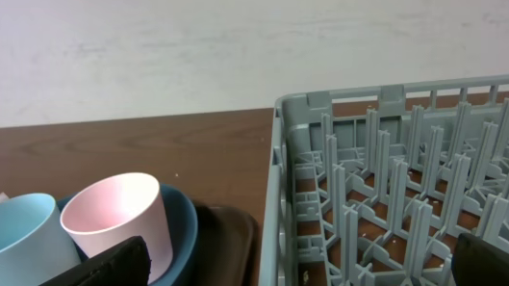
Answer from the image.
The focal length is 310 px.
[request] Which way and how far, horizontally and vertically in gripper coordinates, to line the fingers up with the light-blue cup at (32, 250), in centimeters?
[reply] Left 19.6 cm / down 9.5 cm
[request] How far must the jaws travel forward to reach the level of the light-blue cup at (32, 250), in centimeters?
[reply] 10.5 cm
